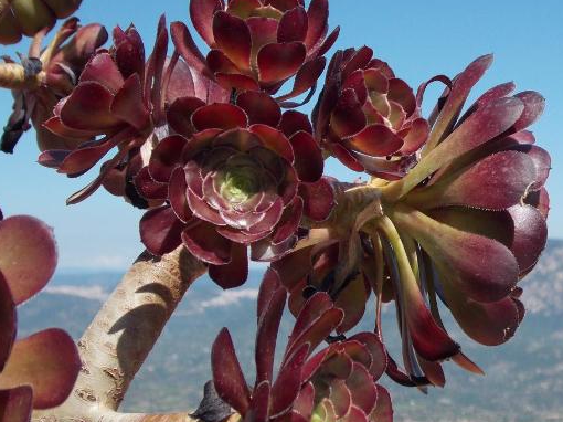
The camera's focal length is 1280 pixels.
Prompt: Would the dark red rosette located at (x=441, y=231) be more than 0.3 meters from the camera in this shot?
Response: yes

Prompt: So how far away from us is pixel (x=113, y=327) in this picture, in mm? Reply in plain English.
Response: Pixel (x=113, y=327) is at a depth of 718 millimeters.

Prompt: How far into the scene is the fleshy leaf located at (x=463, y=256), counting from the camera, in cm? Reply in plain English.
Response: The fleshy leaf located at (x=463, y=256) sits 71.8 centimeters from the camera.

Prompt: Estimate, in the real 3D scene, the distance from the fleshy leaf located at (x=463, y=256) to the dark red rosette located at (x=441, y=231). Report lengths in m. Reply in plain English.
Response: The vector from the fleshy leaf located at (x=463, y=256) to the dark red rosette located at (x=441, y=231) has a length of 0.026 meters.

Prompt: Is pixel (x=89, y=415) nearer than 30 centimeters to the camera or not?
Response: no

